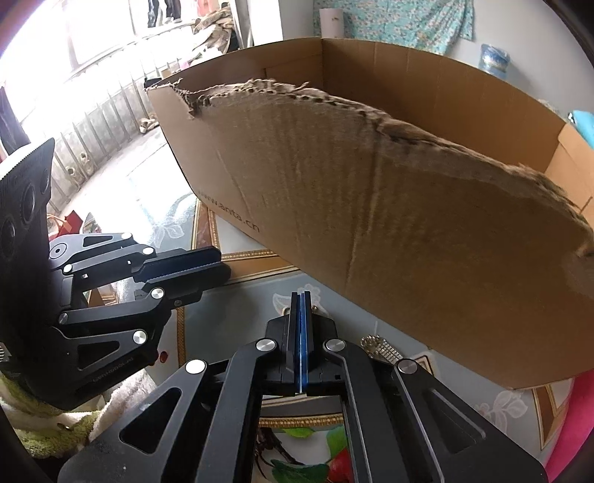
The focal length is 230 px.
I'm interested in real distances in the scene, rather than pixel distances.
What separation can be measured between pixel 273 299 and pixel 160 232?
12.8cm

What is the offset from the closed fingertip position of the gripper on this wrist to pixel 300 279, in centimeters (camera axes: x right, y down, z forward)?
(-0.3, -1.4, 1.4)

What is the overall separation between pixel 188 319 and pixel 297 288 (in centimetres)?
7.6

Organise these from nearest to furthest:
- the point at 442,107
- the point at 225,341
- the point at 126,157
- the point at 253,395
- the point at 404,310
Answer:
the point at 253,395
the point at 404,310
the point at 225,341
the point at 442,107
the point at 126,157

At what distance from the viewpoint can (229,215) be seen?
161 millimetres

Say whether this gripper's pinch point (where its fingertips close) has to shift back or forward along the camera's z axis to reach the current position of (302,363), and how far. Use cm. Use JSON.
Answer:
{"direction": "back", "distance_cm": 5.7}

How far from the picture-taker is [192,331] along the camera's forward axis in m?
0.127

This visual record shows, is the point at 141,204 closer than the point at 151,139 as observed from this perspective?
Yes

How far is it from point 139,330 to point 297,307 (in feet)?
0.266

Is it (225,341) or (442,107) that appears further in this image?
(442,107)

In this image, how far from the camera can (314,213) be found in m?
0.088

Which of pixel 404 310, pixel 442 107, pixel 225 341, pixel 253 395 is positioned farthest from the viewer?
pixel 442 107

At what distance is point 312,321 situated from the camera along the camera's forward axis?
9.4cm

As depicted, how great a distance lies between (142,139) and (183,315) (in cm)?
222.4

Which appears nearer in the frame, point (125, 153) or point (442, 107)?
point (442, 107)

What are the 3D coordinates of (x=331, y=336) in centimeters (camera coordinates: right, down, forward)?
(1.1, 3.7, 8.7)

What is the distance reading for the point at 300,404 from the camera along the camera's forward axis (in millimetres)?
100

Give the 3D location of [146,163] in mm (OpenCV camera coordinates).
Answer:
(-231, -120, 263)

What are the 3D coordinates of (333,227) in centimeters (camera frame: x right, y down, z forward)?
(1.2, -0.6, 8.7)

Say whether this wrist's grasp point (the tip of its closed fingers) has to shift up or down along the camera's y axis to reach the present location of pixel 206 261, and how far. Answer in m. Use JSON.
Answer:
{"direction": "up", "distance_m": 0.026}

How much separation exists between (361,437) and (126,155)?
2236 millimetres

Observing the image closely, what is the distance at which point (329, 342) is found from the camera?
0.078m

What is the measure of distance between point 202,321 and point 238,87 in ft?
0.430

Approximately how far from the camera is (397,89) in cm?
19.9

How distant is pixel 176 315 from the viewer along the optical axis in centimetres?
13.4

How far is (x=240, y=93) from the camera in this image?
0.060m

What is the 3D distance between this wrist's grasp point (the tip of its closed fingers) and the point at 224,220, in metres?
0.100
